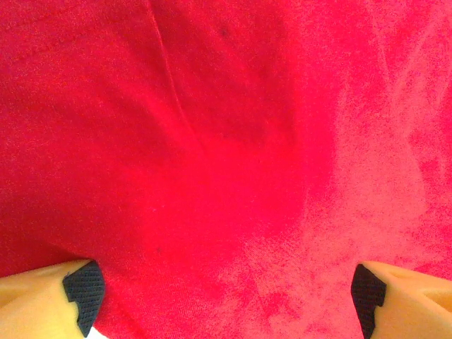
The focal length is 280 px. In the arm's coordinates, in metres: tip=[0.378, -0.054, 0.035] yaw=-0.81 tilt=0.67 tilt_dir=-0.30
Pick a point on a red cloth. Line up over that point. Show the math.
Red cloth: pixel (227, 151)
Going straight down, the gripper lands at: (200, 256)
Gap right in the image ≈ 0.013 m
Gap up in the image ≈ 0.040 m
Image right, in the arm's axes = (cos(yaw), sin(yaw)) = (cos(-0.81), sin(-0.81)) = (0.689, -0.724)
Image up, in the arm's axes = (-sin(yaw), cos(yaw)) = (0.724, 0.689)
Move = gap right × image right + gap up × image up = 0.013 × (0.689, -0.724) + 0.040 × (0.724, 0.689) = (0.038, 0.018) m
Target = tip + move = (0.378, -0.054) + (0.038, 0.018) = (0.416, -0.036) m
Length of the move = √(0.038² + 0.018²) = 0.042 m
Lined up before moving (within 0.02 m)? 0.042 ≥ 0.02, so no
